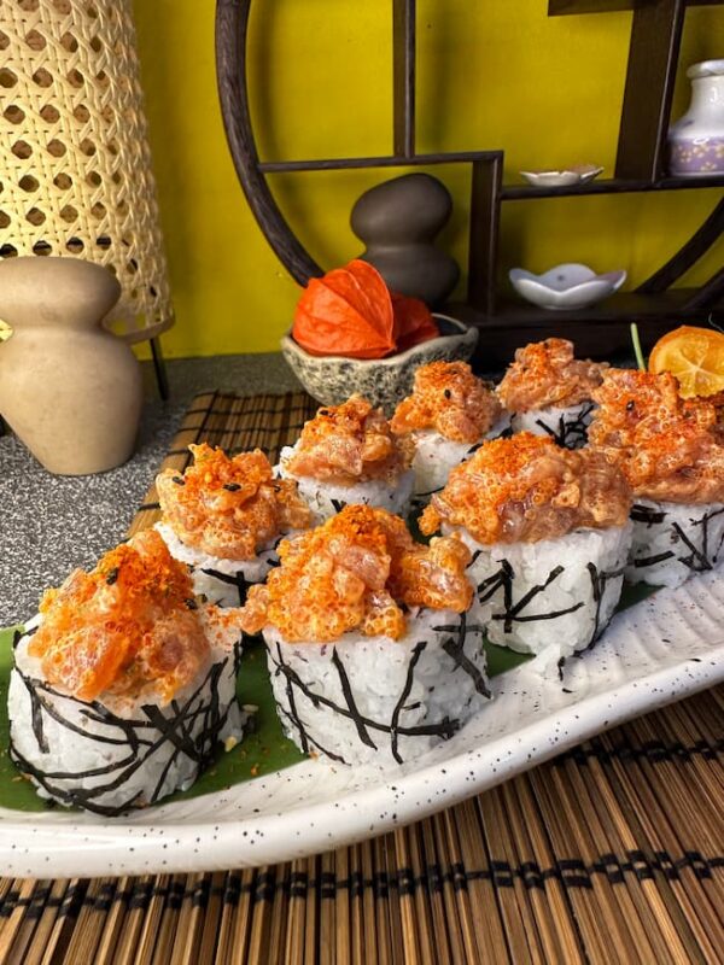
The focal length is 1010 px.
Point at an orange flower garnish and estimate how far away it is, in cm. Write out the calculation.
Pixel: (358, 315)
Endpoints: (296, 309), (433, 322)
Size in the image = sqrt((433 - 296)^2 + (322 - 309)^2) = 138 px
True size ≈ 5.4 cm
Distance from the camera = focal length * true size / size in the image = 1010 * 5.4 / 138 = 39.5 cm
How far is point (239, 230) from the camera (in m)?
0.489
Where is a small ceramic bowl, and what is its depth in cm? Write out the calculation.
Pixel: (378, 372)
Endpoints: (301, 381), (474, 345)
Size in the image = sqrt((474 - 301)^2 + (381 - 345)^2) = 177 px
True size ≈ 7.0 cm
Distance from the camera = focal length * true size / size in the image = 1010 * 7.0 / 177 = 39.9 cm
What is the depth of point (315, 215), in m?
0.484
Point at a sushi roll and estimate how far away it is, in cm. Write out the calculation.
Pixel: (122, 684)
Endpoints: (79, 805), (168, 551)
Size in the image = sqrt((168 - 79)^2 + (805 - 551)^2) = 269 px
True size ≈ 6.3 cm
Distance from the camera = focal length * true size / size in the image = 1010 * 6.3 / 269 = 23.7 cm
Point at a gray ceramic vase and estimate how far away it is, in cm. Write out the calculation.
Pixel: (408, 235)
Endpoints: (390, 181), (431, 306)
Size in the image = sqrt((431 - 390)^2 + (306 - 181)^2) = 132 px
True size ≈ 5.8 cm
Distance from the camera = focal length * true size / size in the image = 1010 * 5.8 / 132 = 44.4 cm
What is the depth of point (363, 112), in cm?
46.7
